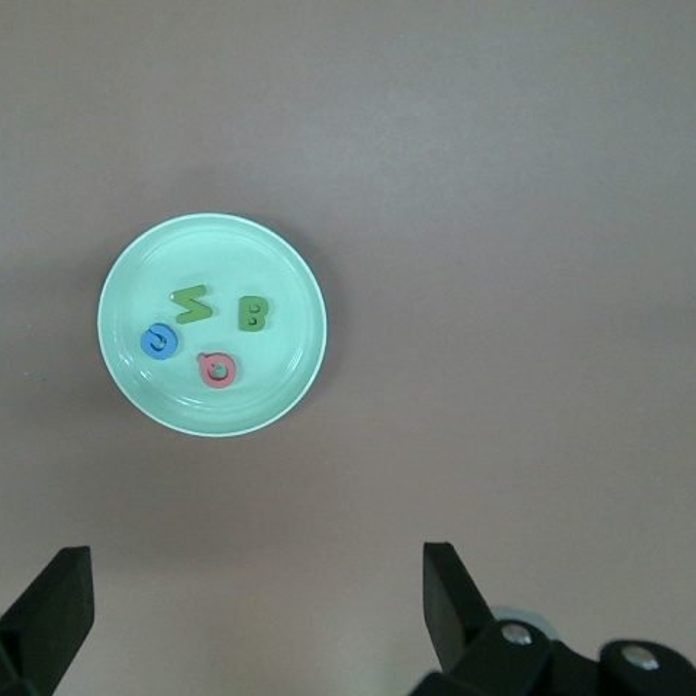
distance from camera to the mint green plate located at (228, 254) (millimeters)? -> Approx. 490mm
Before the grasp: does the mint green plate located at (228, 254) fit within a 300mm grip aperture? (Y/N) -> Y
